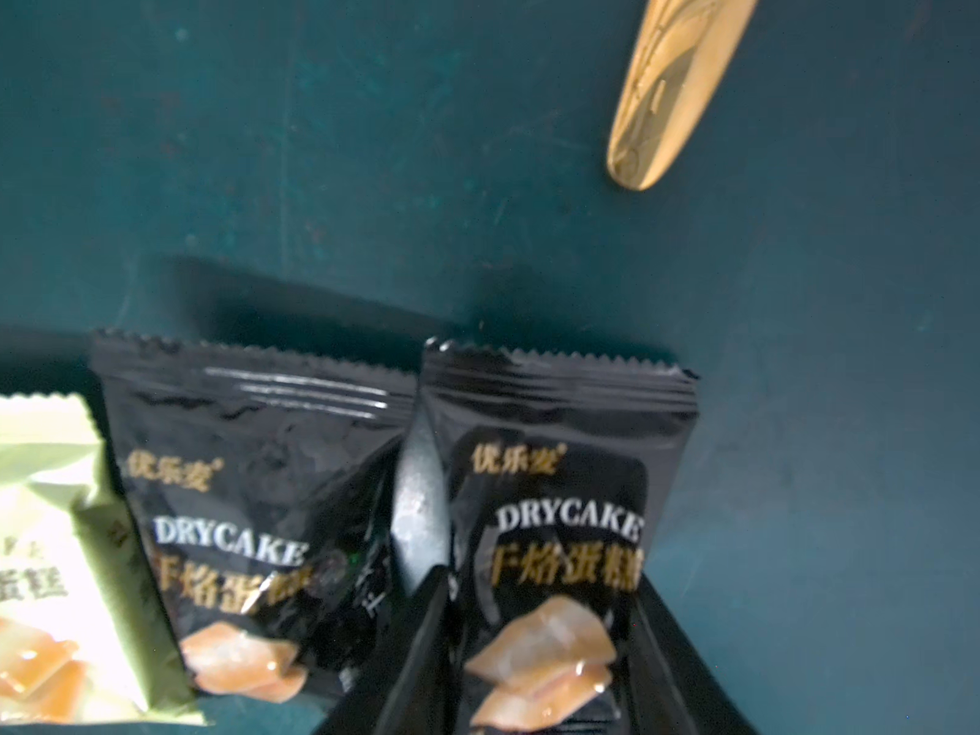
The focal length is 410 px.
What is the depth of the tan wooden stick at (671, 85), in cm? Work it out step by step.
Physical size ≈ 1.6 cm
Edges: (629, 65), (708, 102)
Size in the image = √((708 - 629)² + (102 - 65)²) = 87 px
Depth = focal length · physical size / size in the image = 410 · 1.6 / 87 = 7.5 cm
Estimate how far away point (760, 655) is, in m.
0.122
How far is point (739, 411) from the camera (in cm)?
9.7
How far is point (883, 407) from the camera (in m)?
0.099
